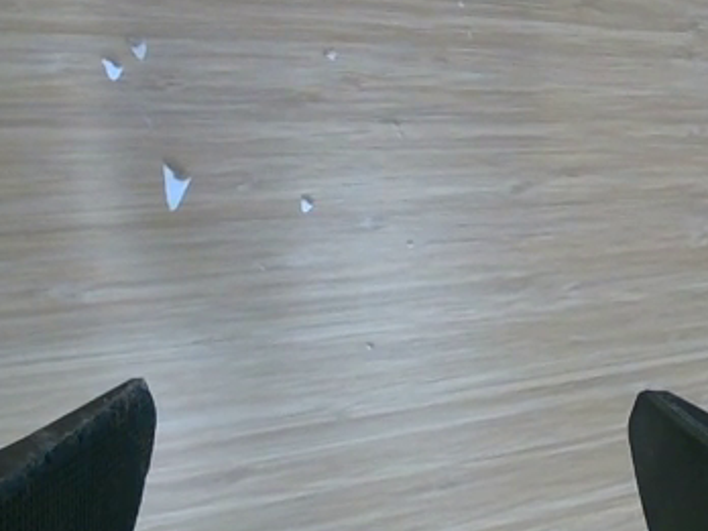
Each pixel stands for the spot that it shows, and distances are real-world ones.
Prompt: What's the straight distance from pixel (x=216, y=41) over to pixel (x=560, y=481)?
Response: 23.8 cm

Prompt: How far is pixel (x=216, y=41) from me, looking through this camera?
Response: 27.6 cm

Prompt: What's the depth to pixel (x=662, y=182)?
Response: 35.5 cm

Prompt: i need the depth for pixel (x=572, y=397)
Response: 35.3 cm

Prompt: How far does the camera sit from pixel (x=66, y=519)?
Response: 11.0 cm

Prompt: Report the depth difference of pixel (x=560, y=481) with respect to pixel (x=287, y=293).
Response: 5.9 cm

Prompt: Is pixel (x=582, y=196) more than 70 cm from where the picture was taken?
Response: no

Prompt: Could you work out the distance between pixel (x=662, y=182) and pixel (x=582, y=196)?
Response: 4.5 cm

